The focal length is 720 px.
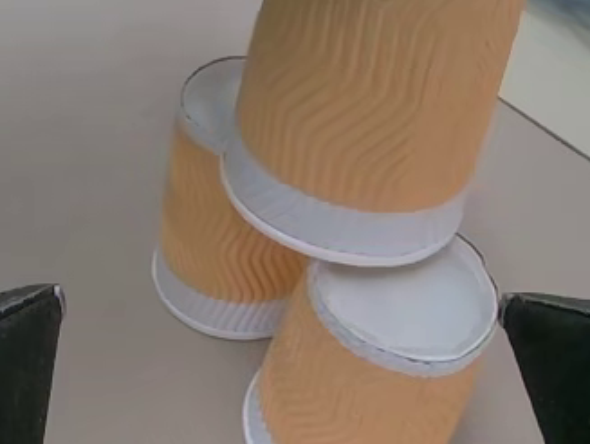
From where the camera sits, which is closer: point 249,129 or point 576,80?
point 249,129

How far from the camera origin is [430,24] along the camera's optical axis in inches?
6.25

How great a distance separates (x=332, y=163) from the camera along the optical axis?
0.182 metres

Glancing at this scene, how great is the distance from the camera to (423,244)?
0.653 feet

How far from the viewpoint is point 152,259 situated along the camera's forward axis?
0.932 feet

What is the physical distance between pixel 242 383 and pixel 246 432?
0.020 m

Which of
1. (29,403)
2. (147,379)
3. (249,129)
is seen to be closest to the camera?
(29,403)

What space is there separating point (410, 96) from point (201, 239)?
10.3 cm

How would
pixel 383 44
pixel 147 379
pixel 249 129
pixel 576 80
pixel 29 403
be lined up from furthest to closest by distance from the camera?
1. pixel 576 80
2. pixel 147 379
3. pixel 249 129
4. pixel 383 44
5. pixel 29 403

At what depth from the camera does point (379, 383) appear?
18.8 cm

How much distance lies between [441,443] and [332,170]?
3.84 inches

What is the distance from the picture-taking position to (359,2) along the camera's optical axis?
0.516 ft

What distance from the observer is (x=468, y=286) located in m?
0.205

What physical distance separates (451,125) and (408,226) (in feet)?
0.099

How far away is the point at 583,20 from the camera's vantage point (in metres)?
0.458

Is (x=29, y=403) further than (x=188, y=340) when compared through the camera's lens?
No

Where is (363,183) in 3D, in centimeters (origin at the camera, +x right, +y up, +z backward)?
(1.7, 1.0, -18.4)

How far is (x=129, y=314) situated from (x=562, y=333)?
20.2 cm

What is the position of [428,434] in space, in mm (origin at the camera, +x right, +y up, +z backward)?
(39, -62, -210)

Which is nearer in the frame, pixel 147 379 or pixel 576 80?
pixel 147 379

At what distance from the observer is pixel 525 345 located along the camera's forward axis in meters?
0.097

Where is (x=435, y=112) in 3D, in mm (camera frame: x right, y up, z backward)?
(33, 25, -173)

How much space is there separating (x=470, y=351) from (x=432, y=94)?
0.070 metres
